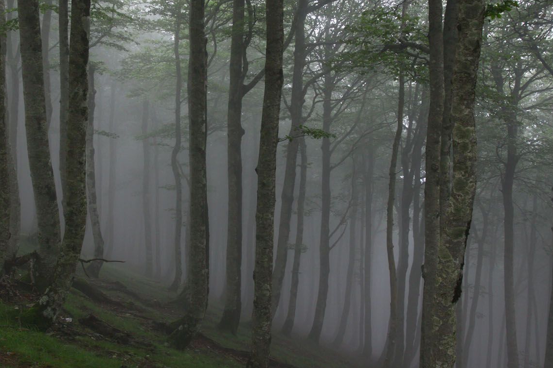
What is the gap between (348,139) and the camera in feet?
114

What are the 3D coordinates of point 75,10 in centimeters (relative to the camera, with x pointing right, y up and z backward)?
(-368, 317, -847)

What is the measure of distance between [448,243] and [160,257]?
5031 centimetres

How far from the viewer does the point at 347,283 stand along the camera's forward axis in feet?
118

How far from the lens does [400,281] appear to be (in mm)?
28052

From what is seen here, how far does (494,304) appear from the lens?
55.5 meters

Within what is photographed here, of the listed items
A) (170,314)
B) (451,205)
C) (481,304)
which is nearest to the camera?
(451,205)

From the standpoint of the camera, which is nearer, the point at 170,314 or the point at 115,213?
the point at 170,314

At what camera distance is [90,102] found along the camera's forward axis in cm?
2161

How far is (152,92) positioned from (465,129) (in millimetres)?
38990

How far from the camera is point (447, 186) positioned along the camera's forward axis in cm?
1114

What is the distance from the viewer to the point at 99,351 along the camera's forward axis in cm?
906

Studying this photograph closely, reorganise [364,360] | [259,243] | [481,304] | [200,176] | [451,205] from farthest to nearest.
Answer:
1. [481,304]
2. [364,360]
3. [200,176]
4. [259,243]
5. [451,205]

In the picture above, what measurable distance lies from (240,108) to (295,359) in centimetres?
960

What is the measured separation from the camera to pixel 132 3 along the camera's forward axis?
29.9m

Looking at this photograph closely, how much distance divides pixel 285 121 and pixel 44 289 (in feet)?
121

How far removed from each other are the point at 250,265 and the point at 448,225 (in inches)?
1163

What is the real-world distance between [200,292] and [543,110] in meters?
24.7

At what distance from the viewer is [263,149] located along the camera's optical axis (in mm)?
10508

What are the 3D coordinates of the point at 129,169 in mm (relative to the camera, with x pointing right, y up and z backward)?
(-19070, 1859, -60890)

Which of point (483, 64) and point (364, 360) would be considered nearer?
point (483, 64)

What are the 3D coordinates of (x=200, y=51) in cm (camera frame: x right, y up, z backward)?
(-208, 360, -1283)

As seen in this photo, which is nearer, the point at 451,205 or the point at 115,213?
the point at 451,205
